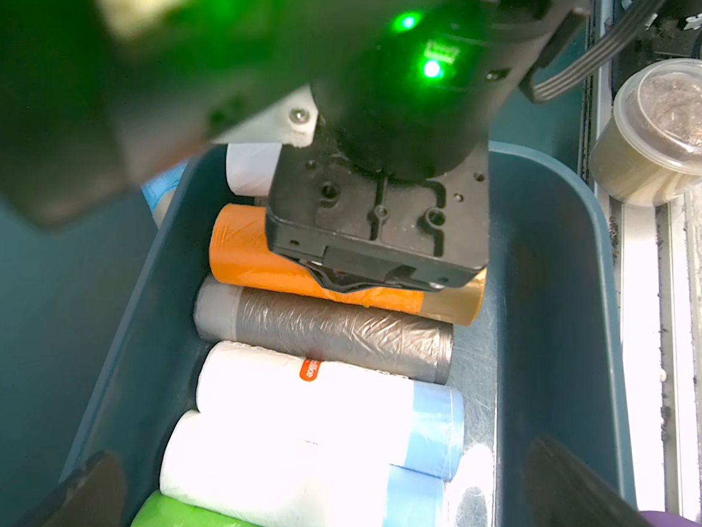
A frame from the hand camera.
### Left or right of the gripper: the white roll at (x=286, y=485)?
Measured against the claw, the white roll at (x=286, y=485) lies left.

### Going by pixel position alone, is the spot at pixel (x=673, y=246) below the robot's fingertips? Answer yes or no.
No.

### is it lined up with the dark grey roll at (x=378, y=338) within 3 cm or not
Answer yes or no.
no

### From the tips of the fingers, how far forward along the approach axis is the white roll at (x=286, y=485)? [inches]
Moving straight along its axis, the tool tip reaches the level of the white roll at (x=286, y=485) after 2.4 in.

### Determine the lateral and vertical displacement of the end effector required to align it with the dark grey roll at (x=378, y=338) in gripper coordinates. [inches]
The in-plane displacement from the gripper axis to the dark grey roll at (x=378, y=338) amounts to 1.4 in right and 2.8 in down.

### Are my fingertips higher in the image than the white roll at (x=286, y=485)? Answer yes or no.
Yes.

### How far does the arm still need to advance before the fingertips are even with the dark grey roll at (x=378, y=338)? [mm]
Moving straight along its axis, the tool tip reaches the level of the dark grey roll at (x=378, y=338) after 111 mm.

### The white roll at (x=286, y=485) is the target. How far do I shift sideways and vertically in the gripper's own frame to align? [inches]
To center the white roll at (x=286, y=485) on the tool axis, the gripper moves 0.6 in left and 4.4 in down.

